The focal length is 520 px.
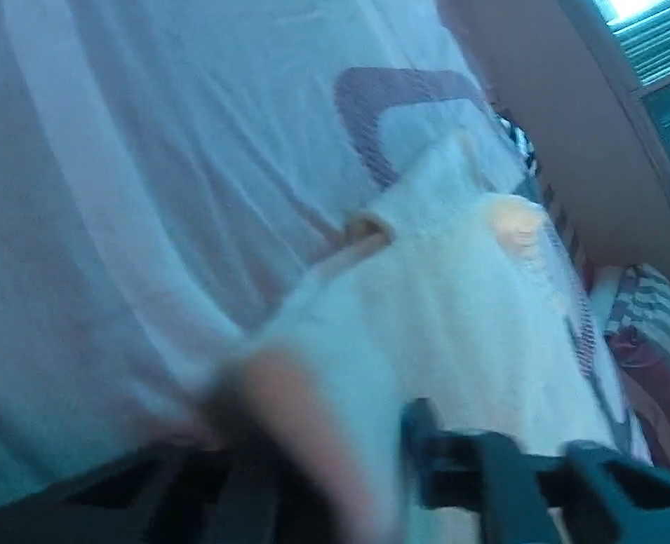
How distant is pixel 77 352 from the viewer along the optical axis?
92mm

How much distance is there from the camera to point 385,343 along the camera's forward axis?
0.158m

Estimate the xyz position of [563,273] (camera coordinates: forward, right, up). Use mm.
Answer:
(401, 186, -1)

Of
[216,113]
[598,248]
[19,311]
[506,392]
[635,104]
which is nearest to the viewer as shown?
[19,311]

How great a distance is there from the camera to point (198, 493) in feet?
0.286

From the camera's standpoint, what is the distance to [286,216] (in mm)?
159

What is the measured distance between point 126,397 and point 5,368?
2.6 cm

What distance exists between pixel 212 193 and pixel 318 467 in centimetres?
7.9

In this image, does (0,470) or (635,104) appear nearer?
(0,470)

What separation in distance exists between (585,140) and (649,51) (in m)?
0.463

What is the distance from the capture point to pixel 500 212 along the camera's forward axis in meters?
0.276

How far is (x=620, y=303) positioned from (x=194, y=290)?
1586 mm

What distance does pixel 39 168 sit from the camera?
9.8cm

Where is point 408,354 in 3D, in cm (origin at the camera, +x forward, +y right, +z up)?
(16.7, 2.4, -2.7)

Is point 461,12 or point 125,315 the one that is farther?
point 461,12

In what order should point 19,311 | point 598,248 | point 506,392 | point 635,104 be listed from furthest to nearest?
1. point 598,248
2. point 635,104
3. point 506,392
4. point 19,311

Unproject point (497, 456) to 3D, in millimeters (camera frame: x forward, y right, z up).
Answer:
(92, 30, -35)

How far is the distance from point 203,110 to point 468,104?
0.282 metres

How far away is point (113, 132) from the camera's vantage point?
0.117m

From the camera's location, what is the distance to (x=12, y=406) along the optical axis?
0.260 feet

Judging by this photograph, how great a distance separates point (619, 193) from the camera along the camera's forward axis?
1.691 metres

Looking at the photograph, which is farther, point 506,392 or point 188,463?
point 506,392
